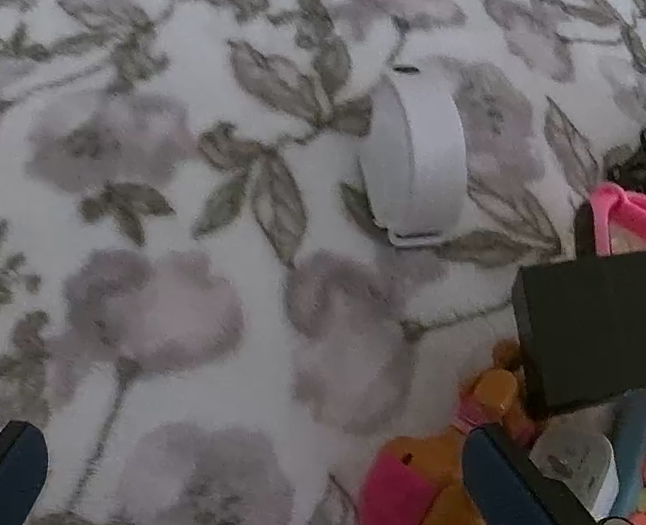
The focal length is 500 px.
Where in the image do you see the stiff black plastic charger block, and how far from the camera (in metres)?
(603,332), 0.116 metres

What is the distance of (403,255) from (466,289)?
0.027 m

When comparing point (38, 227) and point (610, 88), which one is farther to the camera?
point (610, 88)

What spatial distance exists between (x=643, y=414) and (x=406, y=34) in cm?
19.7

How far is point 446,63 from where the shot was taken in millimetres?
217

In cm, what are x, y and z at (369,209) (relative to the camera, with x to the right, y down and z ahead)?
(1.8, -2.0, 18.6)

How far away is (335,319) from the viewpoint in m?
0.169

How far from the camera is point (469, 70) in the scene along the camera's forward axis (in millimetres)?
218

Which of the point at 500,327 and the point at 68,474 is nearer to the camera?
the point at 68,474

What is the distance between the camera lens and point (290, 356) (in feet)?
0.535

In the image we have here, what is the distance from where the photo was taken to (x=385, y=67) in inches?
8.32

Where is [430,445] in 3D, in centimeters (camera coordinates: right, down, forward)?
(3.2, 5.2, 13.3)

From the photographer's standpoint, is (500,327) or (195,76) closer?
(500,327)

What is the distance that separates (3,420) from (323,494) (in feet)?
0.381

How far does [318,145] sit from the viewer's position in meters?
0.192

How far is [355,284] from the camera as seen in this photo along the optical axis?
6.88 inches

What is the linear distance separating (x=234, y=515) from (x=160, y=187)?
0.398 ft

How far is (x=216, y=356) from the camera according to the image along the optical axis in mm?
160
